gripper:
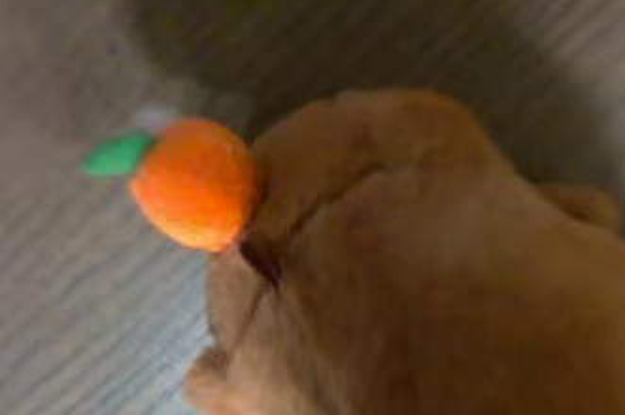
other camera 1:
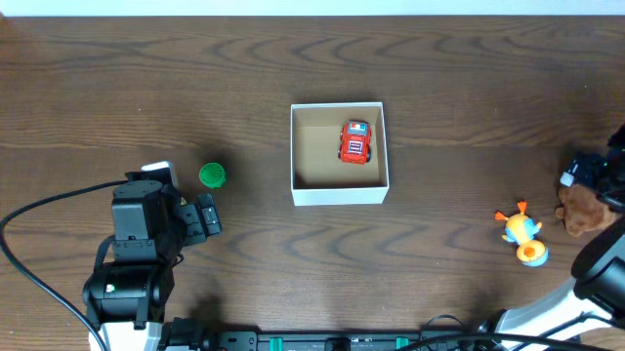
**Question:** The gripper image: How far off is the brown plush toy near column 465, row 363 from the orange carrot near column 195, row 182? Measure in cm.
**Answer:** The direct distance between the orange carrot near column 195, row 182 and the brown plush toy near column 465, row 363 works out to 4.8 cm.

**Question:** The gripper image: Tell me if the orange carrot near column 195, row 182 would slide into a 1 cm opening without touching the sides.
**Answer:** No

